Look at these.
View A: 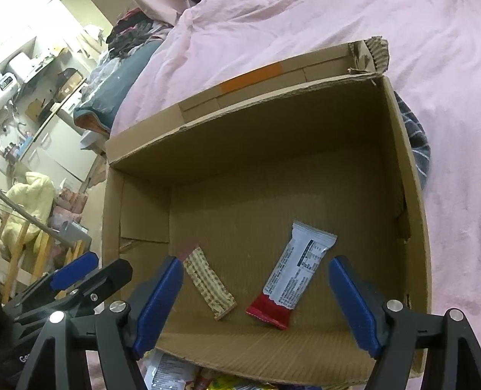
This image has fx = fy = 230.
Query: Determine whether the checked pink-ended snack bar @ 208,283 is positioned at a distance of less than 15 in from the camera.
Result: Yes.
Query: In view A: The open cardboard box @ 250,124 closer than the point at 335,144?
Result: Yes.
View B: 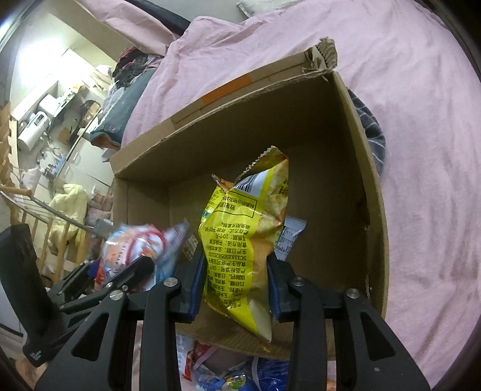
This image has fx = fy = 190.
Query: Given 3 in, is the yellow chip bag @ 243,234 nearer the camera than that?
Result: No.
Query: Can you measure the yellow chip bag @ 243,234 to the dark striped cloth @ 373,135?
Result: Approximately 7.4 in.
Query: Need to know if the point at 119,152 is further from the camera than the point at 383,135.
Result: Yes.
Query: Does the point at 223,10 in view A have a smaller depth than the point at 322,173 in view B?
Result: No.
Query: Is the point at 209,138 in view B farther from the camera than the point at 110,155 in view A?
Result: No.
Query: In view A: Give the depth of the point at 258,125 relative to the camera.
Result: Approximately 7.0 in.
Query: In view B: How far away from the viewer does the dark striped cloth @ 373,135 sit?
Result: Approximately 6.1 in.
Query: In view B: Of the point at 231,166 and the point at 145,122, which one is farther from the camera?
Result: The point at 145,122.
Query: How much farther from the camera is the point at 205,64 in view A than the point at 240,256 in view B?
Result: 18.8 in.
